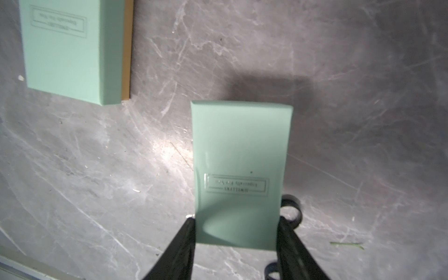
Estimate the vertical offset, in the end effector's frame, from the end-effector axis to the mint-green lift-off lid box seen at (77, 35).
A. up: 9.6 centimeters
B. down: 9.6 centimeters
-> A
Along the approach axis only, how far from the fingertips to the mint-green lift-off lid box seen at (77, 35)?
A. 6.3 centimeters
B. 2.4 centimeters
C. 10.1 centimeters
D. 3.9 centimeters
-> D
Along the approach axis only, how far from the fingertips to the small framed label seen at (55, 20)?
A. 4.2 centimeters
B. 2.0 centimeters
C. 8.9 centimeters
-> A
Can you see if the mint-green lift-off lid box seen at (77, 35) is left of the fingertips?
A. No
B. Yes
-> B
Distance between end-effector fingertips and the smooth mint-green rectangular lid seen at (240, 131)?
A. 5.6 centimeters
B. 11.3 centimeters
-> A
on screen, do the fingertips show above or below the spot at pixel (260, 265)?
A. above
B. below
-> A
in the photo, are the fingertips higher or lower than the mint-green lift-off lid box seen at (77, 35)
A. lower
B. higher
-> A
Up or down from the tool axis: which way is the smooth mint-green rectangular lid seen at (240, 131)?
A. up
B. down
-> A
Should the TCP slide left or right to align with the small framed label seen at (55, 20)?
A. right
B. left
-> B
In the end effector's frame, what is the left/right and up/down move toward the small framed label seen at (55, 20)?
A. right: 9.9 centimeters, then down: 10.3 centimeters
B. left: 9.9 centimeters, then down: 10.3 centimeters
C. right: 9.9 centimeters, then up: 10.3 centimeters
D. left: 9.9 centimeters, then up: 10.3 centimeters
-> D
